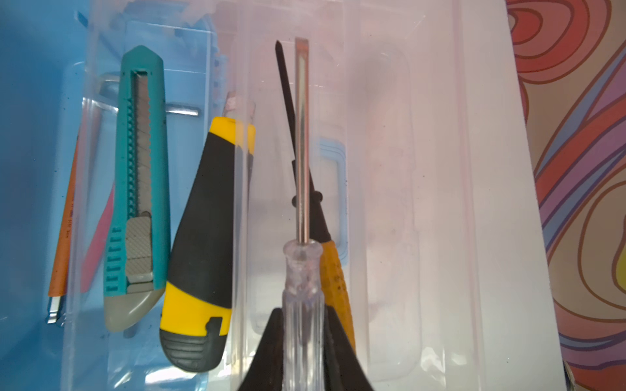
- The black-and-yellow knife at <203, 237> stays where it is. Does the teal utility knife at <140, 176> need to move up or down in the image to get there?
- down
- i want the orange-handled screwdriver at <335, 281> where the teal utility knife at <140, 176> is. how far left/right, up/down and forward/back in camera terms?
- left by 4.5 in, then up by 2.0 in, then forward by 1.0 in
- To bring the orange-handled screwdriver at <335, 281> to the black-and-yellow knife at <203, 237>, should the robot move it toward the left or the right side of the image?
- left
